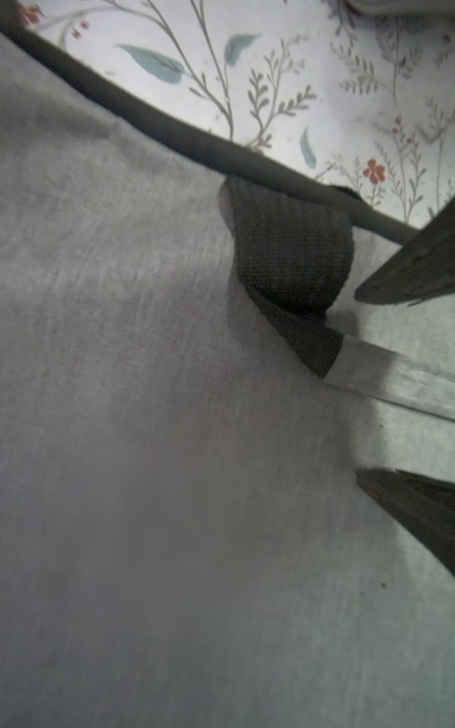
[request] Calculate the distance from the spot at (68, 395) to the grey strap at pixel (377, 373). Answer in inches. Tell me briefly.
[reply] Close to 4.1 inches.
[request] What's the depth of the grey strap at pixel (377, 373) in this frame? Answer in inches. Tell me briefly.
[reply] Close to 3.9 inches.
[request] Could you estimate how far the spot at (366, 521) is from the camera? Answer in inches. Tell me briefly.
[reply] Close to 3.8 inches.
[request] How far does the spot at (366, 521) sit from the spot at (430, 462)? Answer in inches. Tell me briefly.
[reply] The distance is about 1.4 inches.
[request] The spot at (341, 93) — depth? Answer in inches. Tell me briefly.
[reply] It's roughly 5.4 inches from the lens.
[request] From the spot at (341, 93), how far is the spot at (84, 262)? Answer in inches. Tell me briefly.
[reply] Close to 6.4 inches.
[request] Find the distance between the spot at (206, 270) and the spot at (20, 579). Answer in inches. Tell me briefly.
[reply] Somewhere around 4.3 inches.
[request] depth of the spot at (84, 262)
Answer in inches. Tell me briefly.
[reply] The camera is 3.3 inches from the spot at (84, 262).
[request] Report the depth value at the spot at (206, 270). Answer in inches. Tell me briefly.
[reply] 3.4 inches.
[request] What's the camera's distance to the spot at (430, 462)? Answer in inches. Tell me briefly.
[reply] That's 4.1 inches.
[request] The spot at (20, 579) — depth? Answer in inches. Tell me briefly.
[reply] Roughly 2.9 inches from the viewpoint.
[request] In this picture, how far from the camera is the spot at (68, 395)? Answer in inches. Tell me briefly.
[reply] It's 3.2 inches away.
